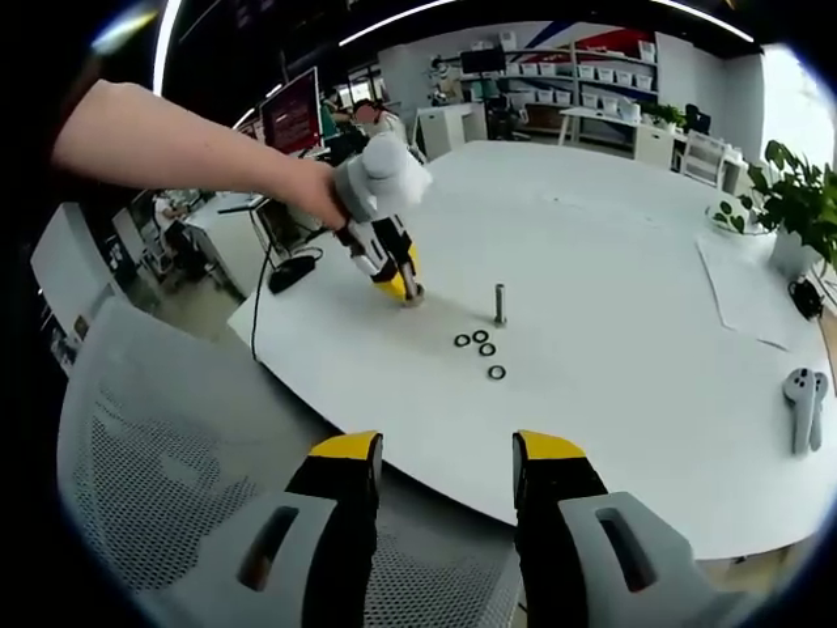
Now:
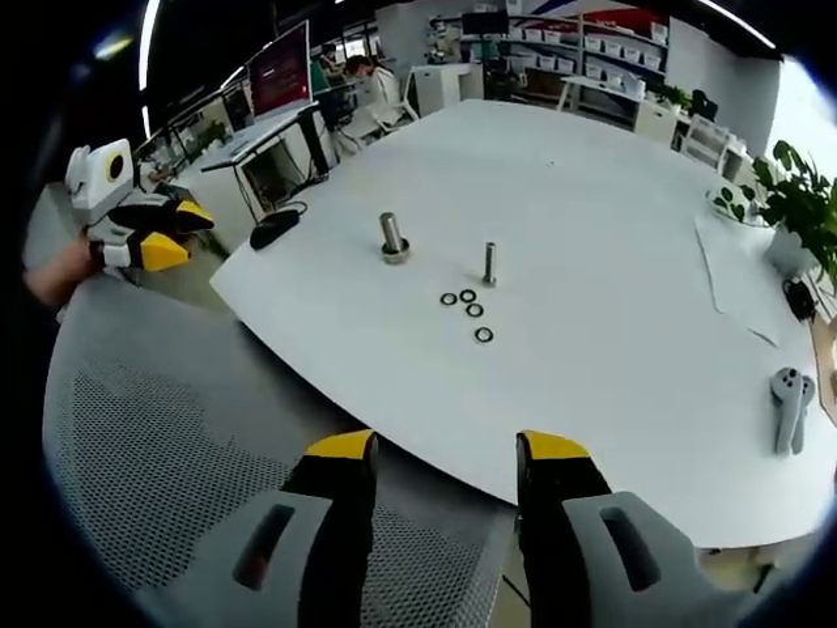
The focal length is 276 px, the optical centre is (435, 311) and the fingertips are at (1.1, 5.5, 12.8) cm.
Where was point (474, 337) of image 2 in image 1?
[488, 375]
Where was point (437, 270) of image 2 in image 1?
[450, 313]
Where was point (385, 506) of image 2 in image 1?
[402, 539]
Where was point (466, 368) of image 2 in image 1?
[480, 404]
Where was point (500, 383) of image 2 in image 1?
[513, 417]
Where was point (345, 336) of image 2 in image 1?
[364, 378]
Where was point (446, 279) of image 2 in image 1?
[459, 321]
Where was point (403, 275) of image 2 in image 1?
[418, 319]
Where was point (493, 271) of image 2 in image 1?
[504, 311]
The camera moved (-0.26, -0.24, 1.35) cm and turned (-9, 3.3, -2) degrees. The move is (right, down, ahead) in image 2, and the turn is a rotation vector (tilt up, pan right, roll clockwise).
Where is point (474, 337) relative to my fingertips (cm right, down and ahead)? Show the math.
Same point in image 1: (488, 375)
Lens distortion: small
With the camera's turn undone = (488, 375) rotated by (9, -3.3, 2) degrees = (469, 332)
Parallax in x = 469 − 474 = -5 px, too small to triangulate
Depth by eye ≈ 28.0 cm
Right of the camera ≈ 4.1 cm
Down from the camera ≈ 2.7 cm
From the fingertips = (right, down, depth) − fingertips = (4.1, 2.7, 28.0) − (1.1, 5.5, 12.8) = (3.0, -2.8, 15.2) cm
Would closing now pinch that exact spot? no
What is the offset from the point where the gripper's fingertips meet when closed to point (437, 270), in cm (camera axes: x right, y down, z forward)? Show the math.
Same point in image 1: (450, 313)
Lens distortion: small
With the camera's turn undone = (450, 313) rotated by (9, -3.3, 2) degrees = (435, 270)
Parallax in x = 435 − 437 = -2 px, too small to triangulate
Depth by eye ≈ 34.1 cm
Right of the camera = (x − centre x) × depth ÷ focal length = (437 − 435) × 34.1 ÷ 276 = 0.2 cm
Down from the camera = (y − centre y) × depth ÷ focal length = (270 − 311) × 34.1 ÷ 276 = -5.1 cm
From the fingertips = (right, down, depth) − fingertips = (0.2, -5.1, 34.1) − (1.1, 5.5, 12.8) = (-0.9, -10.6, 21.3) cm
Would closing now pinch that exact spot? no
